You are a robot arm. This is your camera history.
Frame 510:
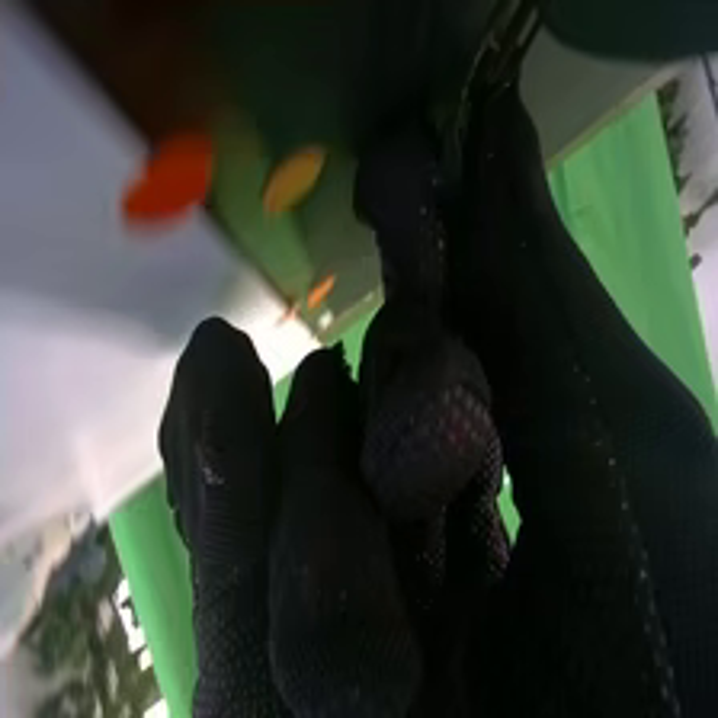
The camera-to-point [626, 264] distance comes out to 1.159 m.
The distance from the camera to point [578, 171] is 1.170 m.
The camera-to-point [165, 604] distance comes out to 1.241 m.
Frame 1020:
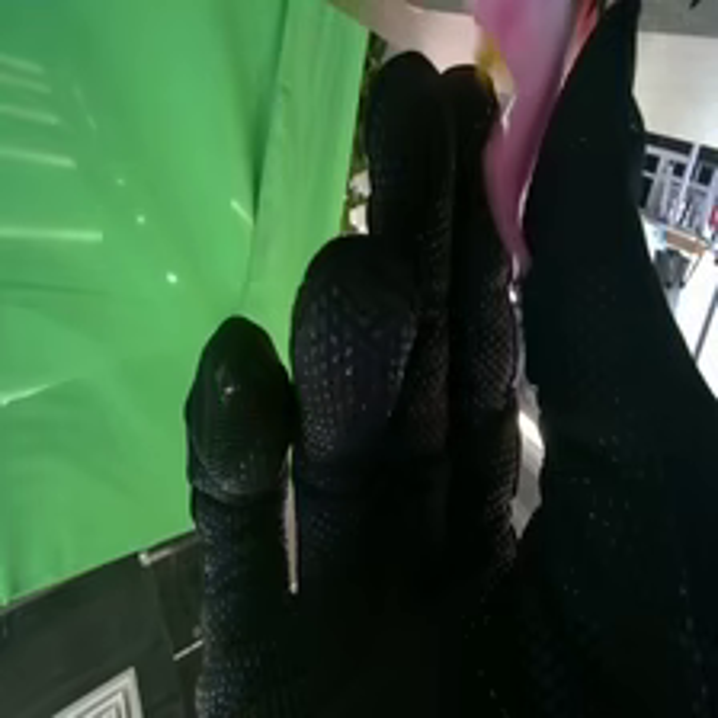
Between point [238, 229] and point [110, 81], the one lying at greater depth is point [238, 229].
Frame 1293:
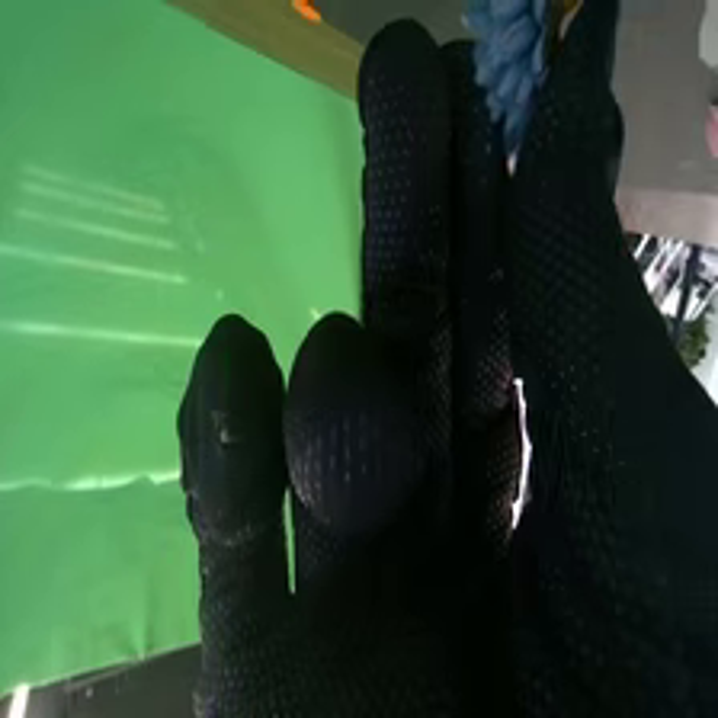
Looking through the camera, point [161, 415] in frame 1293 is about 1.106 m away.
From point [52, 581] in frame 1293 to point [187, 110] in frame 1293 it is 0.871 m.
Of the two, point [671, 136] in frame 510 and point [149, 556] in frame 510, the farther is point [671, 136] in frame 510.
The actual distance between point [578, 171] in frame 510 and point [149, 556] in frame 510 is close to 1.615 m.
